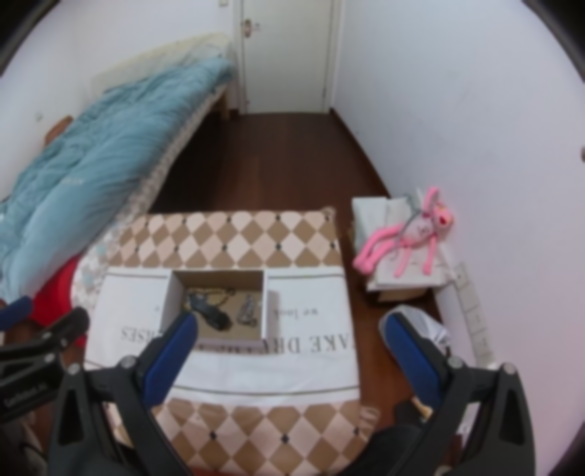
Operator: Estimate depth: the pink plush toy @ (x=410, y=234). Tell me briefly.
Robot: About 78 centimeters.
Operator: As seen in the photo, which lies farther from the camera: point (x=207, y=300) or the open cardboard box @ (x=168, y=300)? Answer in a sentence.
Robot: Point (x=207, y=300) is farther.
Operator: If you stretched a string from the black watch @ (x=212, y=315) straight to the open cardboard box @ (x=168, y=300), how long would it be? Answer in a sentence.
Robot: It comes to 9 centimeters.
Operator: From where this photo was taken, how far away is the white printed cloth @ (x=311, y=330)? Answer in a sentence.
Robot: The camera is 39 centimeters from the white printed cloth @ (x=311, y=330).
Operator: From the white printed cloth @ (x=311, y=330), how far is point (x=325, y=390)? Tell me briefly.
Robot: Close to 12 centimeters.
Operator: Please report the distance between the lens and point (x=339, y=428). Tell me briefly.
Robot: 28 centimeters.
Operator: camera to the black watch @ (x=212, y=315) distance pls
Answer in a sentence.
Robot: It's 35 centimeters away.
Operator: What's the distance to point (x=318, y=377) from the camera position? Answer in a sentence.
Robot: It's 34 centimeters away.
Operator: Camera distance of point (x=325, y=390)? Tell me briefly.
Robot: Estimated at 32 centimeters.
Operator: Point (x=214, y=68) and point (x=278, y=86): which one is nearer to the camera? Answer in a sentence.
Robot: Point (x=214, y=68) is nearer.
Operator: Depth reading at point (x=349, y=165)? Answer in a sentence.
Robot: The depth is 149 centimeters.
